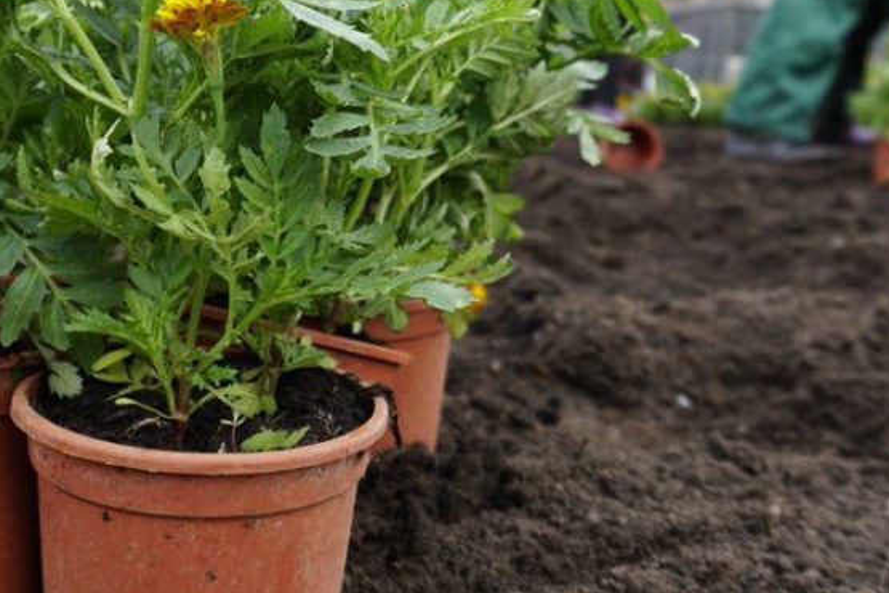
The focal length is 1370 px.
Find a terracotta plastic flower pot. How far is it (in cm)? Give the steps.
Pixel: (188, 566)
Endpoints: (45, 582), (346, 547)
Span in the image = √((346 - 45)² + (582 - 547)²) = 303 px
True span ≈ 10.7 cm
Depth = focal length · true span / span in the image = 1370 · 10.7 / 303 = 48.4 cm
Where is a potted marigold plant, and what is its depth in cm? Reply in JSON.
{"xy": [234, 215], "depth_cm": 48.4}
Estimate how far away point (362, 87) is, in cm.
46.4
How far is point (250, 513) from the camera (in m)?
0.474
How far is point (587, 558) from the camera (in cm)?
61.6
